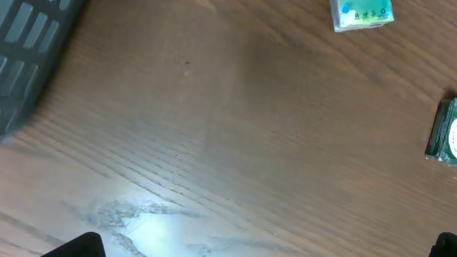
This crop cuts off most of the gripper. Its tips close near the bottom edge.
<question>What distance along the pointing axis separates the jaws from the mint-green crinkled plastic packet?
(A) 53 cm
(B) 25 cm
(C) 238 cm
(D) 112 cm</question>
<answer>B</answer>
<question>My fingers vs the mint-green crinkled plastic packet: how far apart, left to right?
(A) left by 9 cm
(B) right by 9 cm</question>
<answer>B</answer>
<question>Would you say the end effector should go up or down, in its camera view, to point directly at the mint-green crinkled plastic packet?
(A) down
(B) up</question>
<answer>B</answer>
